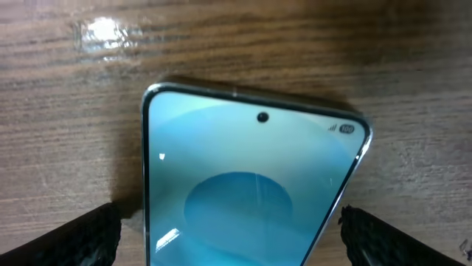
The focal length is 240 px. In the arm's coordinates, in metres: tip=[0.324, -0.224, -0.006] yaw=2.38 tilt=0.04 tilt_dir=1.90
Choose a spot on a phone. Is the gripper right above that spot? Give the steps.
Phone: at (251, 157)
Where the gripper would land: (234, 218)
Gap right in the picture ≈ 0.006 m
Gap up in the picture ≈ 0.030 m
Picture right, in the arm's axes = (cos(yaw), sin(yaw)) = (cos(2.38), sin(2.38)) = (-0.724, 0.690)
Picture up, in the arm's axes = (-sin(yaw), cos(yaw)) = (-0.690, -0.724)
Move = gap right * picture right + gap up * picture up = 0.006 * (-0.724, 0.690) + 0.030 * (-0.690, -0.724) = (-0.025, -0.018) m
New position = tip + move = (0.324, -0.224) + (-0.025, -0.018) = (0.299, -0.242) m
Distance to move = sqrt((-0.025)^2 + (-0.018)^2) = 0.031 m
Lined up (within 0.02 m)? 0.031 >= 0.02, so no
